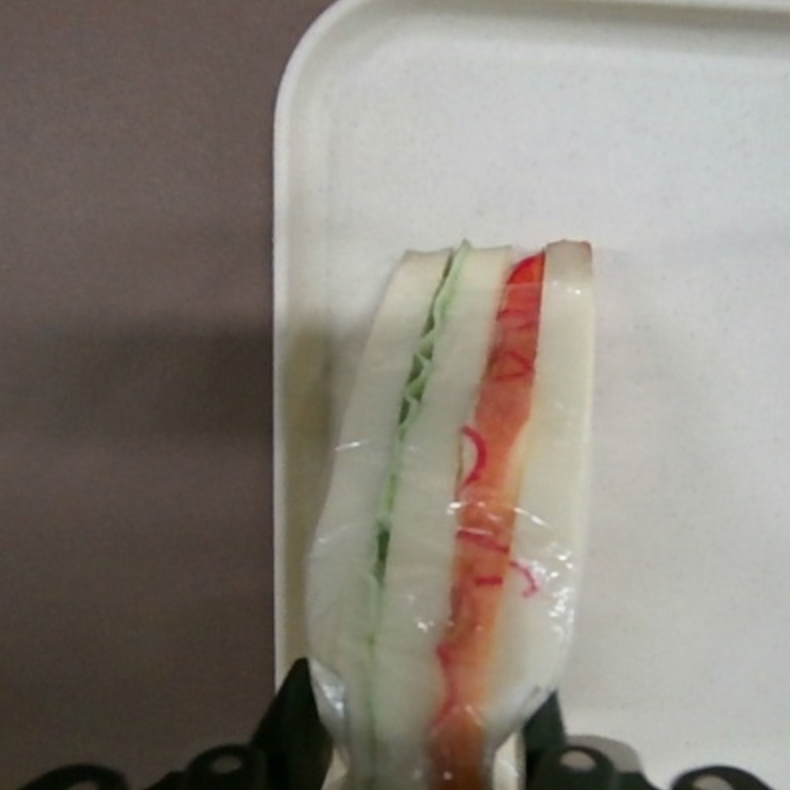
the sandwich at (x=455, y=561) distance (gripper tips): 4.8 centimeters
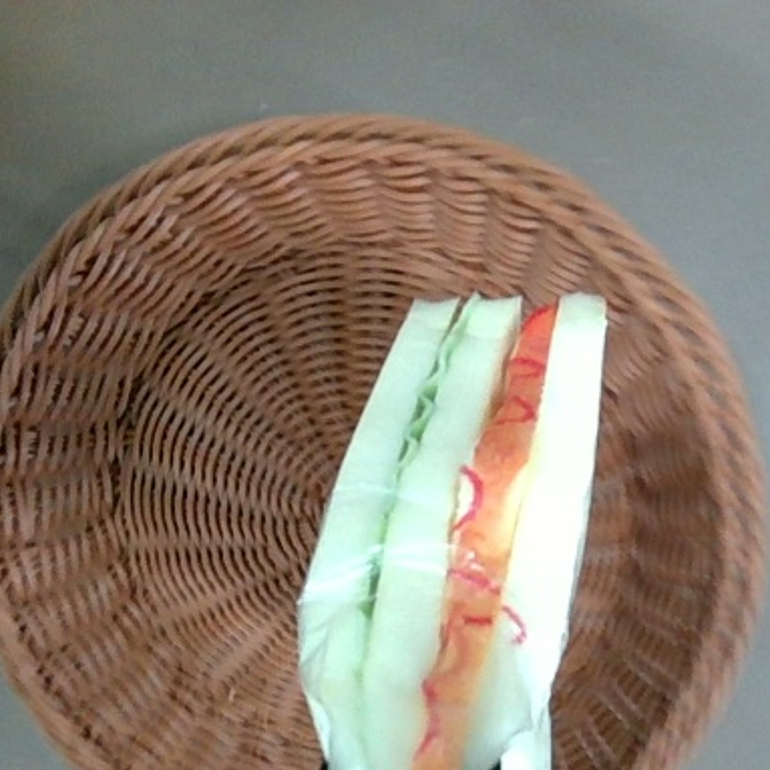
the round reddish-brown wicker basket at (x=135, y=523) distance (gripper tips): 21.6 centimeters
